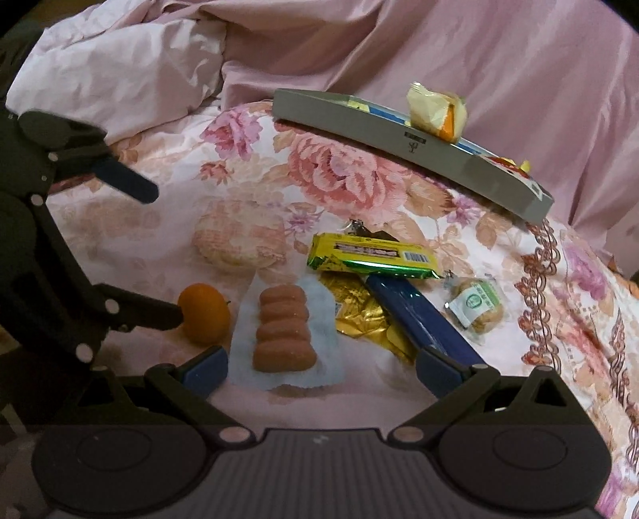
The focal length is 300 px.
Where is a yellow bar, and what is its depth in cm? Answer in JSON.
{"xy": [371, 255], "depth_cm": 22.5}
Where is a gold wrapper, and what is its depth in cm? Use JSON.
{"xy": [359, 315], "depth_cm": 20.7}
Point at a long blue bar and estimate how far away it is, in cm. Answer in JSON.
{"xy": [415, 319], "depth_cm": 18.1}
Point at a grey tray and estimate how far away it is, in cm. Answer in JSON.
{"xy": [399, 144], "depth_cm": 28.0}
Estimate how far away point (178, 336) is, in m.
0.164
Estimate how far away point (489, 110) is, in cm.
42.7
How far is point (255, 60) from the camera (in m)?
0.402
